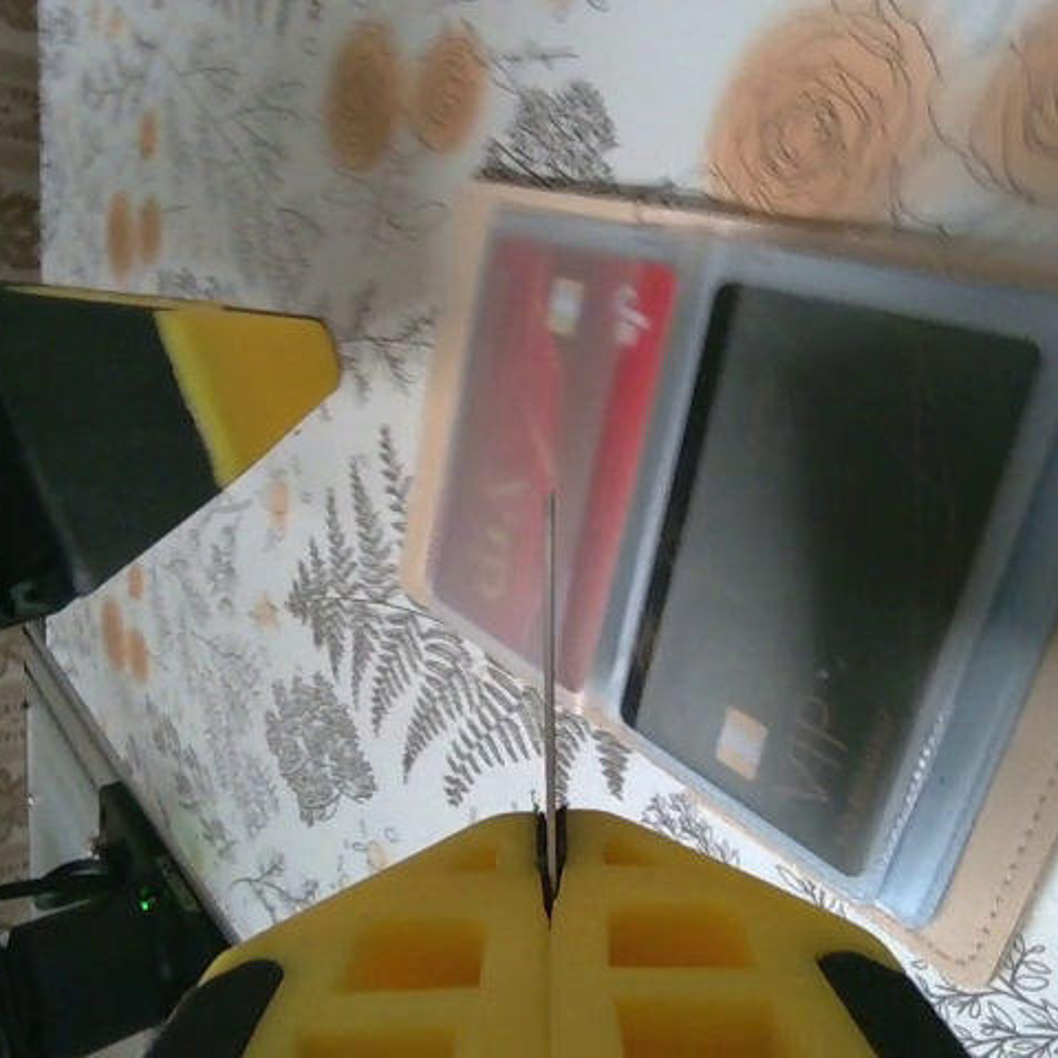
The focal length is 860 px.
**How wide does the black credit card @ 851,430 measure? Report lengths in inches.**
2.1 inches

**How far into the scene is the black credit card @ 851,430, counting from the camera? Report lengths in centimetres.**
13.2 centimetres

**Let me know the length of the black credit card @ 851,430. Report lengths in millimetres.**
86 millimetres

